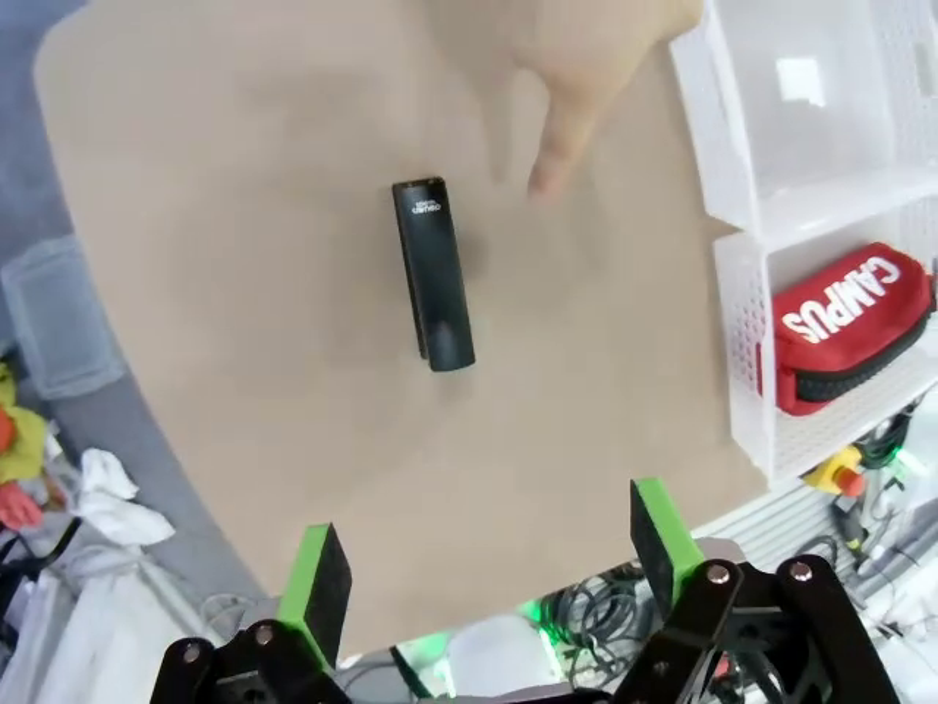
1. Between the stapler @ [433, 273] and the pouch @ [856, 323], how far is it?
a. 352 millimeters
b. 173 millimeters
a.
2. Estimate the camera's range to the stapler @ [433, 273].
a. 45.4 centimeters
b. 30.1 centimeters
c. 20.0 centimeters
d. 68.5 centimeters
b.
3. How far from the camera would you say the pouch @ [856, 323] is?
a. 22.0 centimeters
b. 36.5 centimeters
b.
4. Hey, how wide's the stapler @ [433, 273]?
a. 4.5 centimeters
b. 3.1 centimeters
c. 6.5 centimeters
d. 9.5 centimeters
b.
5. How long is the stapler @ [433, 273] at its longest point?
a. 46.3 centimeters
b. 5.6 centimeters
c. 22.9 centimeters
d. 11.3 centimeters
d.
